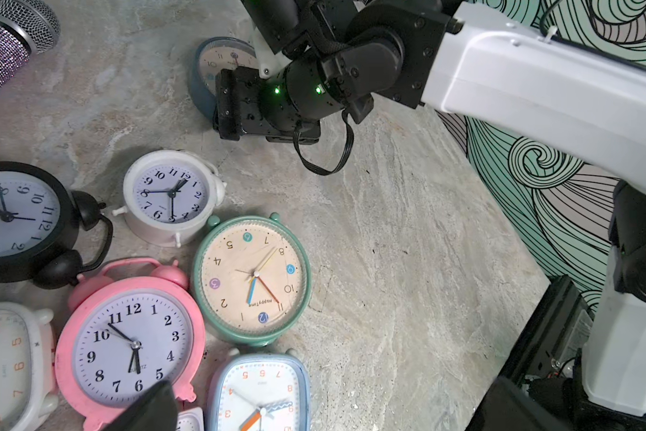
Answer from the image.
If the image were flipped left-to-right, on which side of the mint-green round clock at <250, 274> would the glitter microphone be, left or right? Right
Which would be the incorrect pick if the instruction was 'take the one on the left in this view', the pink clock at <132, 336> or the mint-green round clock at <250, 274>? The mint-green round clock
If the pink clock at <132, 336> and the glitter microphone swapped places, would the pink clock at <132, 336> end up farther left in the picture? Yes
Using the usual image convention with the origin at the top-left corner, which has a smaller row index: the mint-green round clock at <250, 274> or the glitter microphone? The glitter microphone
